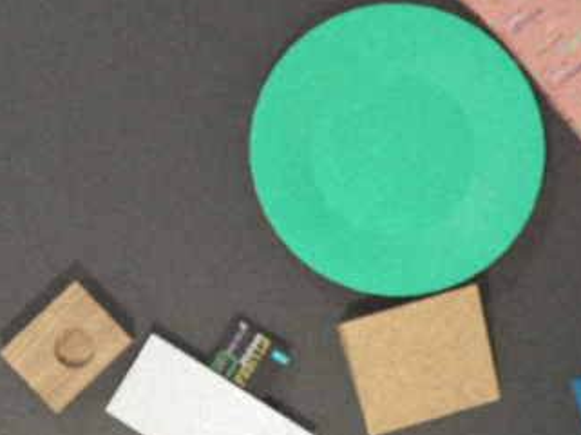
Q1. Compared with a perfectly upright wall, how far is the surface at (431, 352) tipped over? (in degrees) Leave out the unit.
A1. 71

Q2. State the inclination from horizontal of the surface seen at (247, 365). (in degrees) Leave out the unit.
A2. 0

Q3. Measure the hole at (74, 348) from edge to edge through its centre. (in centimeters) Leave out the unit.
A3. 3.2

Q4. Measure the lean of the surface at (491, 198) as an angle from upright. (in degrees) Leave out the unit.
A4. 70

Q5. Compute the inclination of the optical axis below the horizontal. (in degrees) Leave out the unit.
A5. 81

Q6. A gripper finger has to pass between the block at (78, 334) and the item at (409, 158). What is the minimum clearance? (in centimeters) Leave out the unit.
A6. 14.1

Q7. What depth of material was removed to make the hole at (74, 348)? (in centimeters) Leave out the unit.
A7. 1.2

